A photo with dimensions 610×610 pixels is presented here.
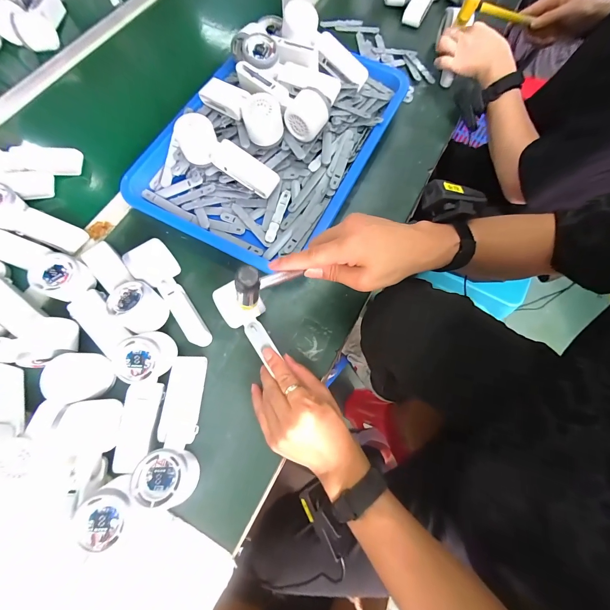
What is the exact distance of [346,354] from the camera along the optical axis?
678mm

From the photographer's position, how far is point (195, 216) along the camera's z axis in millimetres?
450

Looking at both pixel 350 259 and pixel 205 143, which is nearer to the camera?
pixel 350 259

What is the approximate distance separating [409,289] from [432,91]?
1.595ft

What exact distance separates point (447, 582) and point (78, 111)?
1110 millimetres

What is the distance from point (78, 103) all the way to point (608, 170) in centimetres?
107.9

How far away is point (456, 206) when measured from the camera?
30.7cm

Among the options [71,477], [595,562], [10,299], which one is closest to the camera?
[595,562]

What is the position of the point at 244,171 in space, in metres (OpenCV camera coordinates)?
(-0.094, -0.207, 0.434)

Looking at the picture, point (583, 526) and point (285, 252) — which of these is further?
point (285, 252)

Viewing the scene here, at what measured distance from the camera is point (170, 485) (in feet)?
0.98

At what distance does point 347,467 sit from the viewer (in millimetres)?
305

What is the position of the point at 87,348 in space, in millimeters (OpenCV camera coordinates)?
(-286, 57, 369)

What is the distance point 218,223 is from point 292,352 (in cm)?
24.0

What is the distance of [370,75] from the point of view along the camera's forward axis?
526 mm

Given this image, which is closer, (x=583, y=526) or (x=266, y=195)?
(x=583, y=526)

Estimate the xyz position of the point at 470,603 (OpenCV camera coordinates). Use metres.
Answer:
(0.145, 0.262, 0.245)

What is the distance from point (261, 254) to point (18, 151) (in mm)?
457

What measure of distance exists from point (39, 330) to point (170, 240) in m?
0.20

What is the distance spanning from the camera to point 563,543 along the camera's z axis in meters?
0.23

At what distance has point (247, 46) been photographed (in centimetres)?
45.0

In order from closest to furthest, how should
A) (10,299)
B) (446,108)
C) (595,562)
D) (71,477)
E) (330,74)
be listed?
(595,562), (71,477), (10,299), (330,74), (446,108)

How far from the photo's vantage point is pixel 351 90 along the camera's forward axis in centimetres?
49.8
